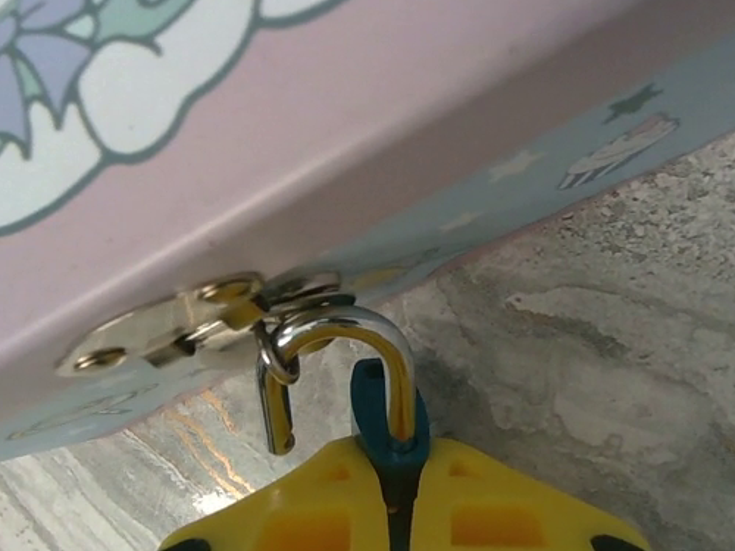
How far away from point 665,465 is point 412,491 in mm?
46

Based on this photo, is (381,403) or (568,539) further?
(381,403)

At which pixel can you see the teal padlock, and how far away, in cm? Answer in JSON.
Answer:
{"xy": [388, 423], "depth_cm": 8.7}

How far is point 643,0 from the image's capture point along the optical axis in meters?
0.039

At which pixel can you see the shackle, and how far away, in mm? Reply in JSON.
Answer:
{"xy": [343, 326], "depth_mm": 78}

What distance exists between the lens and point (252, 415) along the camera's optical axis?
0.412 ft

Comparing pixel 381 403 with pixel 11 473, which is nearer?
pixel 381 403

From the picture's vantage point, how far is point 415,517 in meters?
0.069

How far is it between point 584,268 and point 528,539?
5.1 cm

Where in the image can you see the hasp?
[158, 334]

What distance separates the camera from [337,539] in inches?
2.89

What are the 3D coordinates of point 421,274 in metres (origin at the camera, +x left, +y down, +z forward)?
(-0.010, 0.000, 0.101)

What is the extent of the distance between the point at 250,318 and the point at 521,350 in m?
0.056

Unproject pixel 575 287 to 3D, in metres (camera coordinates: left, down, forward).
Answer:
(-0.038, 0.002, 0.103)

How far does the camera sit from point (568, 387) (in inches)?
4.01

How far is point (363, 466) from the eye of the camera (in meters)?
0.084

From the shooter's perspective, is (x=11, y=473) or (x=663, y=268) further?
(x=11, y=473)

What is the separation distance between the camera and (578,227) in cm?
10.3

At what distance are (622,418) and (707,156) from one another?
0.048 m

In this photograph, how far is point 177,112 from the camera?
4.7cm
